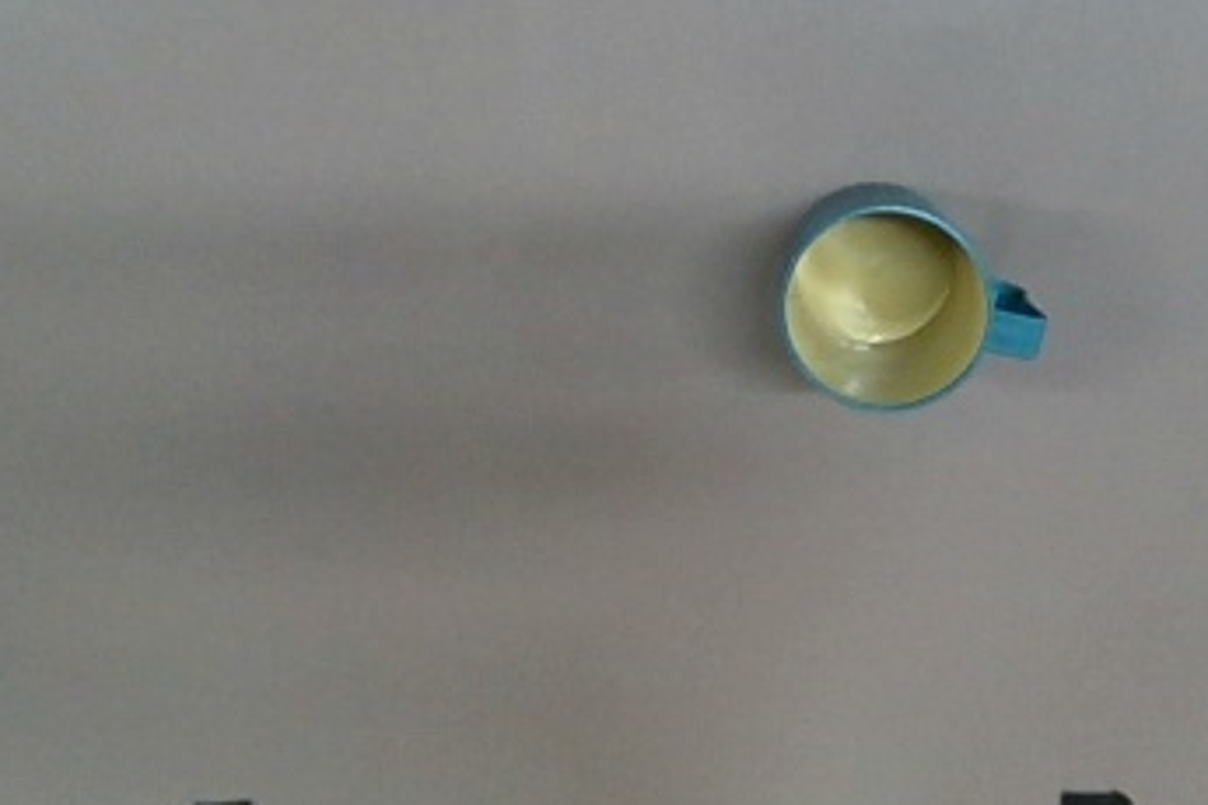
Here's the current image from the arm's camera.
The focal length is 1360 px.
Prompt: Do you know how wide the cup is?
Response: 97 millimeters

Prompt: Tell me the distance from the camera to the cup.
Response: 613 millimeters

